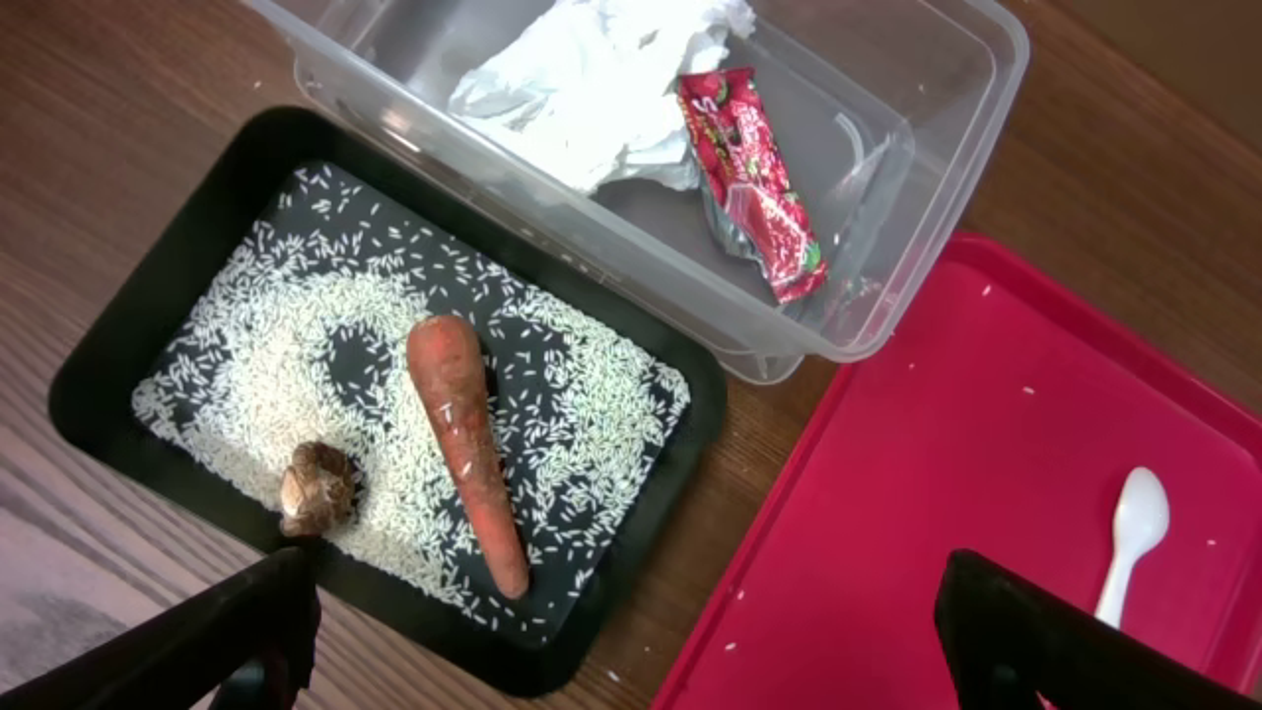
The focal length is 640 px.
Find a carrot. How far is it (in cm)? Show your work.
Position in the image: (444, 355)
Edges: (435, 318), (491, 575)
Size in the image = √((491 - 435)² + (575 - 318)²) = 263 px
Actual size ≈ 13.0 cm
Depth = focal length · actual size / size in the image = 640 · 13.0 / 263 = 31.6 cm
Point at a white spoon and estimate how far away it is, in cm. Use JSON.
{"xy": [1140, 519], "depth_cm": 37.1}
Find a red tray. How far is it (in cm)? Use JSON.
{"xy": [979, 436], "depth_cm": 37.1}
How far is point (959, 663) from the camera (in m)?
0.09
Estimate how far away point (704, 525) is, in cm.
35.0
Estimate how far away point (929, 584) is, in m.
0.36
